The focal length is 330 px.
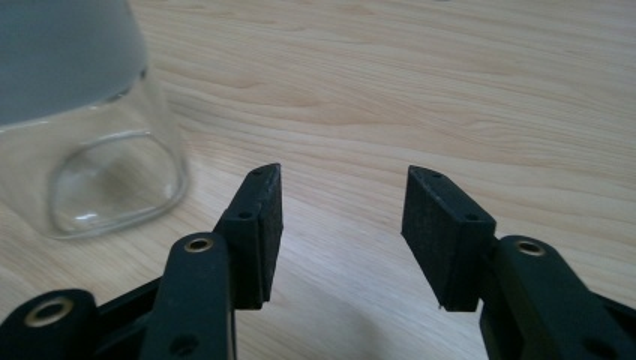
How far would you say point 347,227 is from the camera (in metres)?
0.177

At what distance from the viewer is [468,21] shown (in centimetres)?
32.8

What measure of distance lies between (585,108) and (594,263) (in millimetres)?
140

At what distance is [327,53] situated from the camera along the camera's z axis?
0.285 metres

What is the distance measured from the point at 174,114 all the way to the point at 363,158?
139 mm

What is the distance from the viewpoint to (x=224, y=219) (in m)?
0.073

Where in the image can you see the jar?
(90, 150)

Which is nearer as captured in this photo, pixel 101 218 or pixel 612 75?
pixel 101 218

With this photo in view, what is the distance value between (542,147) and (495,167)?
4.3cm

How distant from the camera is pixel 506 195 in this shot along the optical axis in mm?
192

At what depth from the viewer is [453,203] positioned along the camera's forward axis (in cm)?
8.1

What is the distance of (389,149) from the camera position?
8.37 inches

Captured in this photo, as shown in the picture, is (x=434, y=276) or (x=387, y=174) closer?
(x=434, y=276)

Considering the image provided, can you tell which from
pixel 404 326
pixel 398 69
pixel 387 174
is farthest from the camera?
pixel 398 69

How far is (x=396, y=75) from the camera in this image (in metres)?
0.265

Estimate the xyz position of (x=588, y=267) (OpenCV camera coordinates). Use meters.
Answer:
(0.138, 0.045, 0.165)

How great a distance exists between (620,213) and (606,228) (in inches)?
0.67

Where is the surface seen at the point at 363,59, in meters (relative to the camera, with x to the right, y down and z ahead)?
(0.040, -0.103, 0.280)
